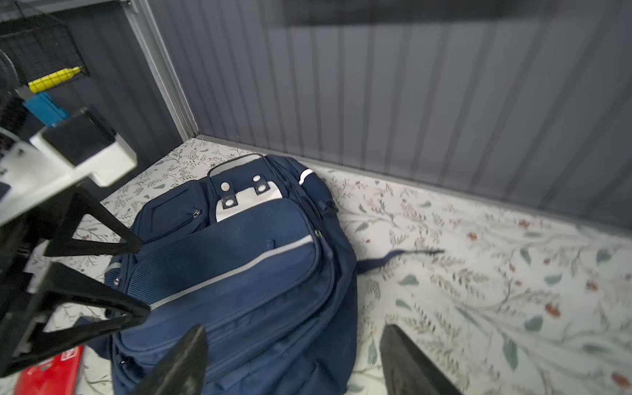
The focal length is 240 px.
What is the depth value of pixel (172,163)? 701 millimeters.
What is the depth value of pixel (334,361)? 272 millimeters.
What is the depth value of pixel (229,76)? 630 millimeters.
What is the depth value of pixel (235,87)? 644 millimeters.
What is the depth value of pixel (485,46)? 365 millimeters.
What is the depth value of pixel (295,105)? 587 millimeters.
